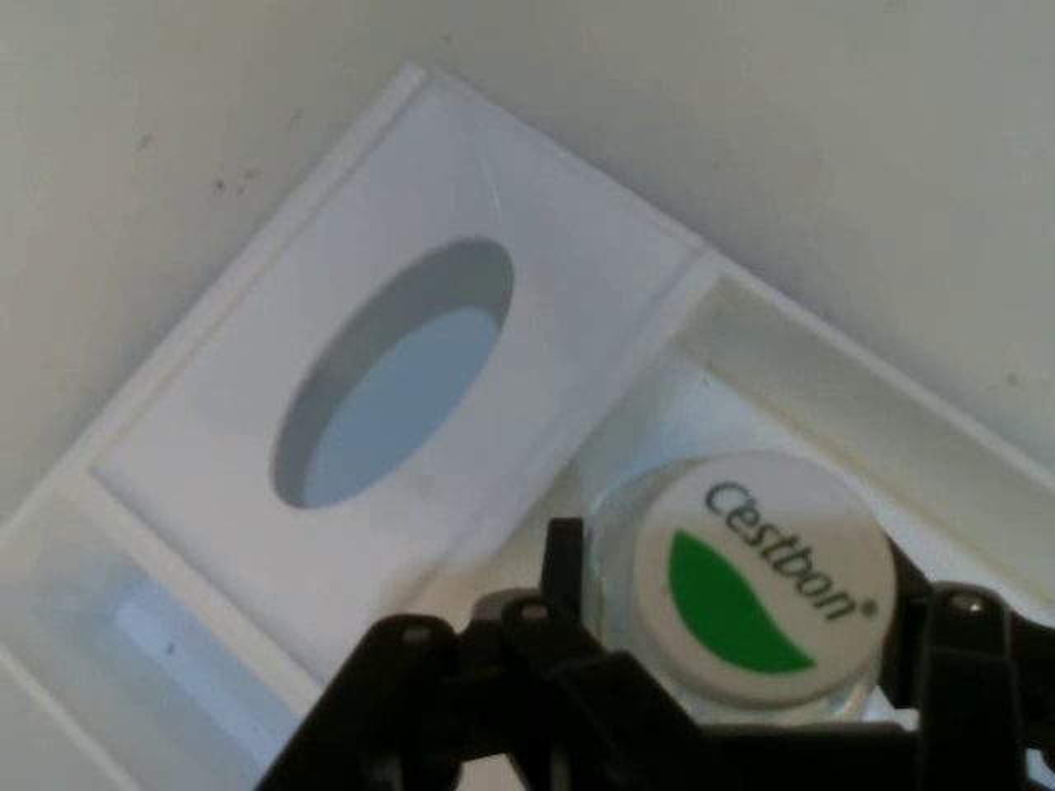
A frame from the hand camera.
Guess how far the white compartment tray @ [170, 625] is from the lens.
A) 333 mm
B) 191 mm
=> A
